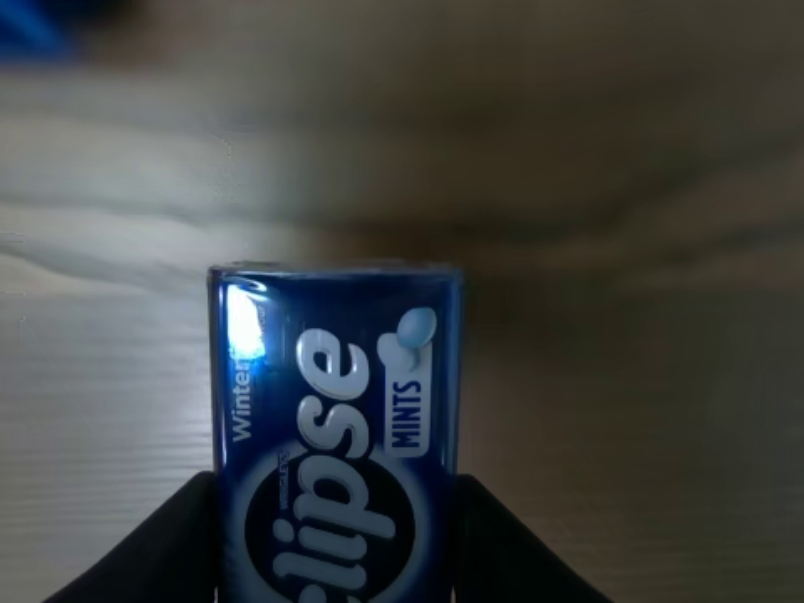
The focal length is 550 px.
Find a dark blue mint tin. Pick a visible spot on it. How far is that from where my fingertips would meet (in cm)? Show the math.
Where the fingertips would meet: pixel (345, 475), depth ≈ 9.9 cm
Dark blue mint tin: pixel (334, 340), depth ≈ 7.4 cm
Ahead = object depth − fingertip depth = 7.4 − 9.9 = -2.5 cm
Right of the fingertips ≈ -0.2 cm
Down from the fingertips ≈ -2.6 cm
Total distance = √(ahead² + right² + down²) = √((-2.5)² + (-0.2)² + (-2.6)²) = 3.6 cm
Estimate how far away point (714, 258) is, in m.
0.170
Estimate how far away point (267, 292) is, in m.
0.073
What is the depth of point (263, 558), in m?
0.069
